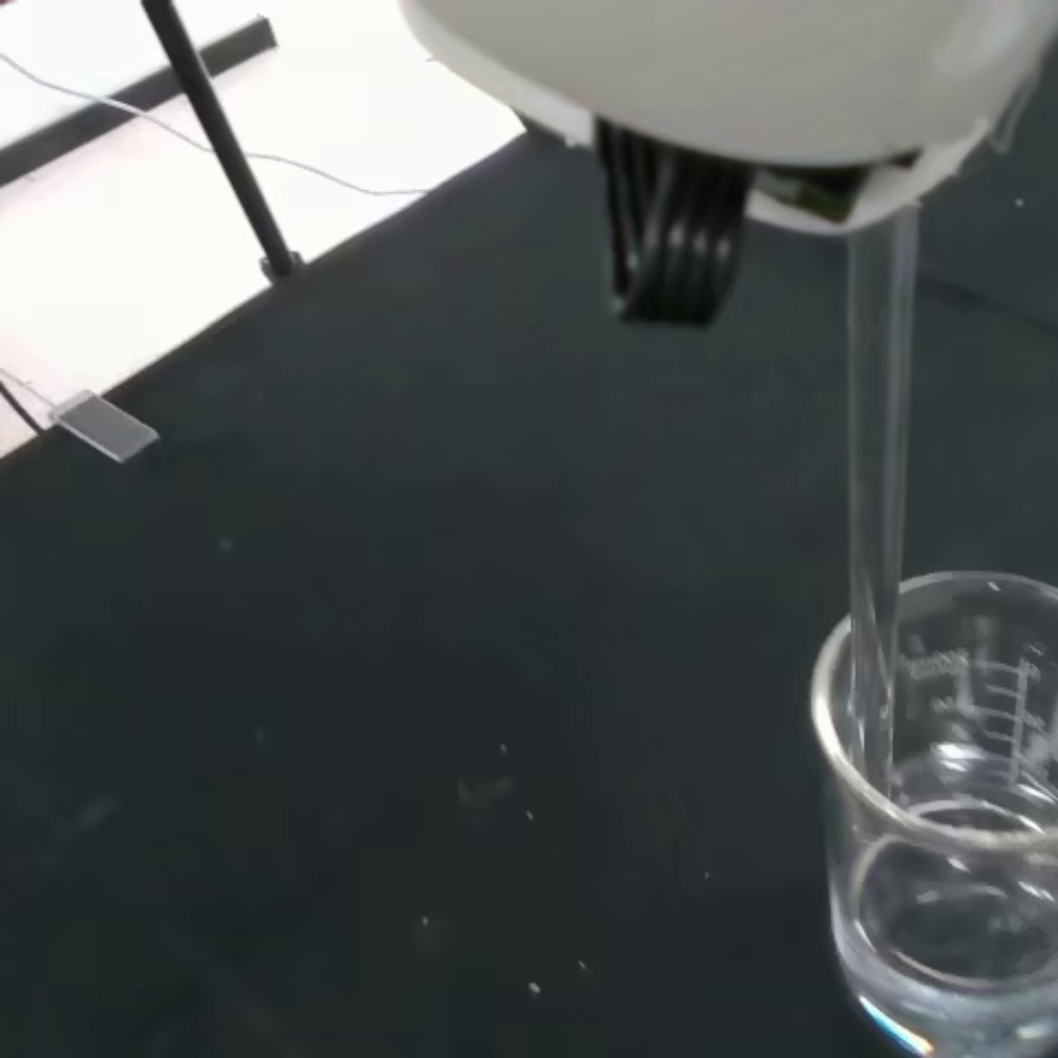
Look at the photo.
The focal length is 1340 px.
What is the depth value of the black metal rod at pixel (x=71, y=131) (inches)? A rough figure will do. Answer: 86 in
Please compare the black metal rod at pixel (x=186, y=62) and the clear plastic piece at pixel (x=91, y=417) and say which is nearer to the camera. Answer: The clear plastic piece
